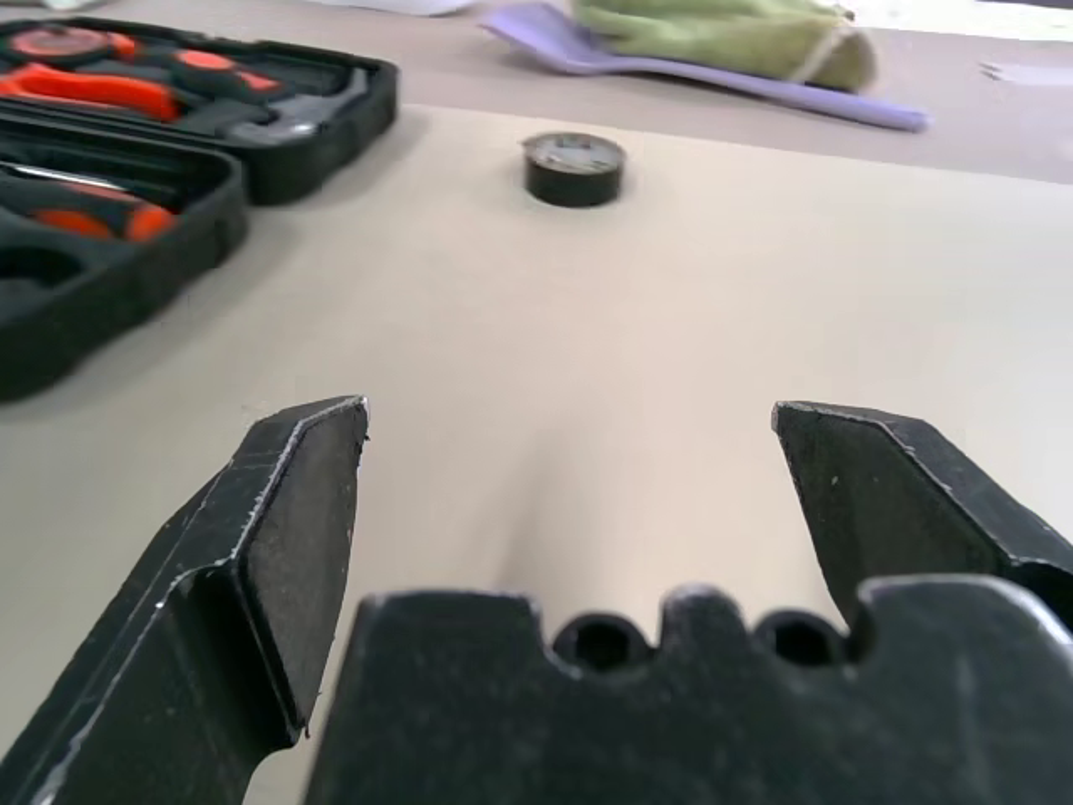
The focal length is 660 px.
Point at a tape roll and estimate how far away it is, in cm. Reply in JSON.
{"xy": [574, 170], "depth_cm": 30.0}
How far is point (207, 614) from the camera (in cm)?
5.8
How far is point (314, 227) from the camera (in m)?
0.28
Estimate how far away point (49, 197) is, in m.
0.23
